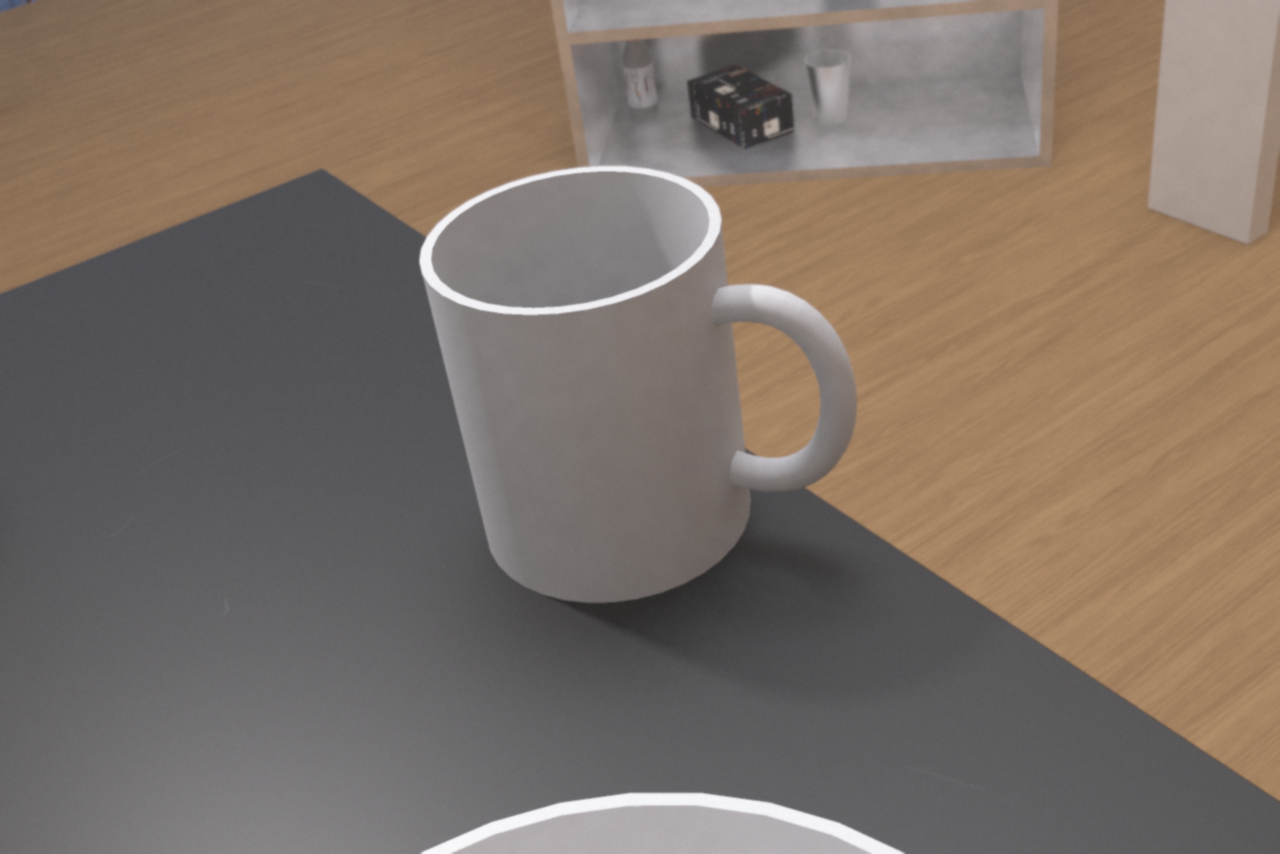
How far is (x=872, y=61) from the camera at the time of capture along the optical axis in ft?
7.61

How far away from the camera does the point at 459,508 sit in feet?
1.51

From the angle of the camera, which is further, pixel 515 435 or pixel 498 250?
pixel 498 250

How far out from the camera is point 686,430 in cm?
39.1

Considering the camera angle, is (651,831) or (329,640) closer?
(651,831)

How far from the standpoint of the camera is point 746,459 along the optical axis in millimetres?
415

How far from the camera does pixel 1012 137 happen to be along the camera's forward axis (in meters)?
2.12

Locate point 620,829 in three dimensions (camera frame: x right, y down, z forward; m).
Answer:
(-0.004, 0.081, 0.291)

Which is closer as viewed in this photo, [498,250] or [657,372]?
[657,372]

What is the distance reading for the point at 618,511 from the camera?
0.40 meters

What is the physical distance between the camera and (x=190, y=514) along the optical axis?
476mm

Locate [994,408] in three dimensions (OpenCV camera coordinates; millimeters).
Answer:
(397, -21, 1616)

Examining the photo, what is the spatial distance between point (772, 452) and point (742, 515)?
117.7 cm

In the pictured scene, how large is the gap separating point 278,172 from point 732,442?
6.969ft

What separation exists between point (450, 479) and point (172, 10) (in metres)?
3.03

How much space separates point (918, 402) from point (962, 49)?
885 millimetres

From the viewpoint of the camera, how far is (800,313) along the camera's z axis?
376 mm

